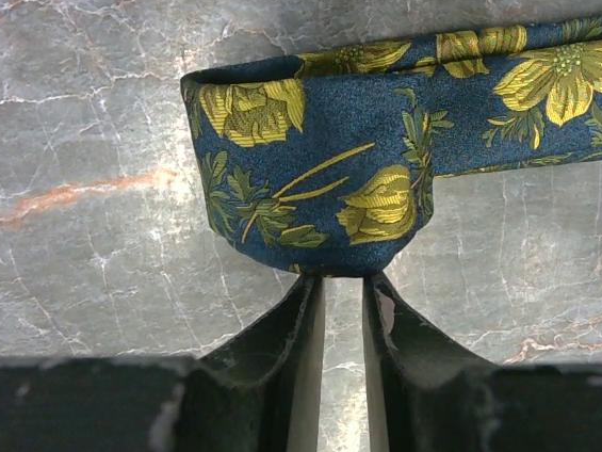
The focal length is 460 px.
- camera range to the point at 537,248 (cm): 17.1
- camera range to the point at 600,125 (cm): 14.4
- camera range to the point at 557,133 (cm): 14.5
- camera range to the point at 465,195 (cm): 16.3
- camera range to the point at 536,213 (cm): 16.6
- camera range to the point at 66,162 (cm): 15.3
